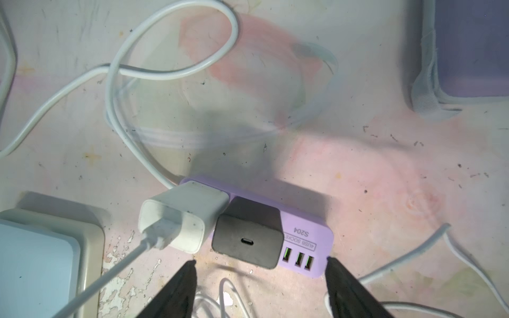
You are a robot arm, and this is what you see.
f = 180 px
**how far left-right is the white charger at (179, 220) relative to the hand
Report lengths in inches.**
2.1 inches to the left.

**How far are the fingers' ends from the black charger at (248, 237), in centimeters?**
2.9 centimeters.

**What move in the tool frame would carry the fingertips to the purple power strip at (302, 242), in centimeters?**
4.3 centimeters to the right / 5.1 centimeters down / 6.0 centimeters forward.

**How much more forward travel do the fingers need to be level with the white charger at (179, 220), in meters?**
0.029 meters.

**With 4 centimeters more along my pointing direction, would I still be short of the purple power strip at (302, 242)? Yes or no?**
Yes.

